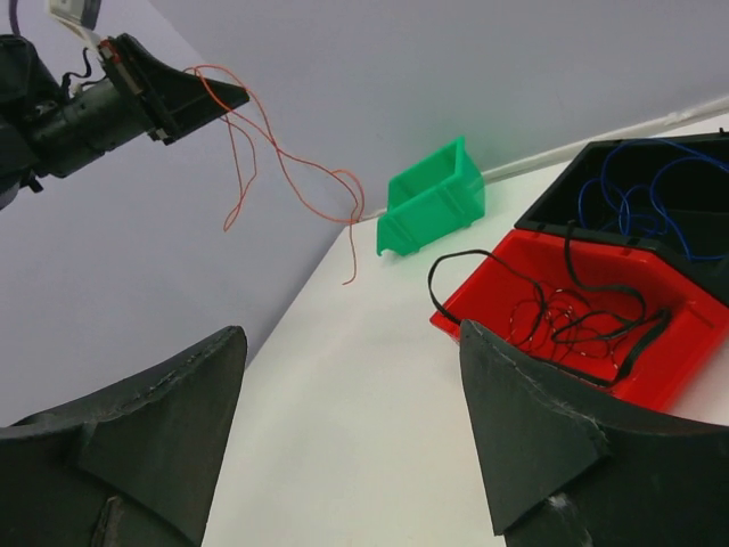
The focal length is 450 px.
Query: is the spot at pixel column 138, row 163 closer than 14 inches to the camera
Result: Nope
Query: closer to camera: the spot at pixel column 563, row 129 or the spot at pixel column 198, row 172?
Result: The spot at pixel column 563, row 129, I think.
Query: What is the range offset of the spot at pixel column 46, row 337 behind the spot at pixel column 173, row 407? Measure in inches.
Result: Close to 21.4 inches.
Query: Distance, the spot at pixel column 198, row 172 to the spot at pixel column 695, row 524? Measure in inches.
Result: Approximately 33.5 inches.
Query: Which is farther away in this picture, the spot at pixel column 695, row 524 or the spot at pixel column 308, row 87?
Result: Farther: the spot at pixel column 308, row 87
Query: Could you tell me how far apart the spot at pixel column 46, row 337 and the spot at pixel column 138, row 163 really are? Measure in inches.
Result: About 12.0 inches.
